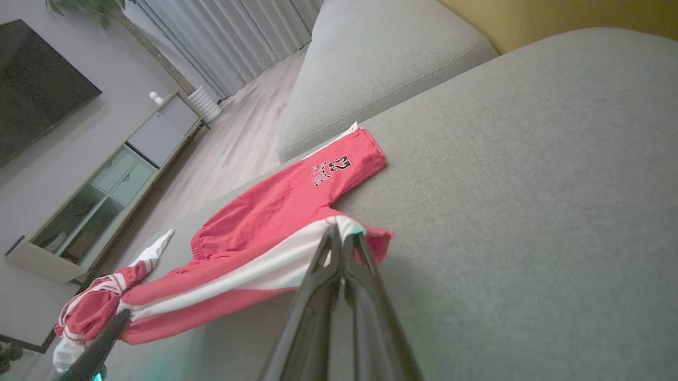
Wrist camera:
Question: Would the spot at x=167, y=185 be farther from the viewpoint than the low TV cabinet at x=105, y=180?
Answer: Yep.

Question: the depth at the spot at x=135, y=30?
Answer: 2.60 metres.

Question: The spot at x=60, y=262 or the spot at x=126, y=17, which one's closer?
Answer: The spot at x=60, y=262.

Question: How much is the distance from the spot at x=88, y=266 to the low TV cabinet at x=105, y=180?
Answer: 0.65 metres.

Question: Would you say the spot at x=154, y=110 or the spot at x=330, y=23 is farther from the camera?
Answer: The spot at x=154, y=110.

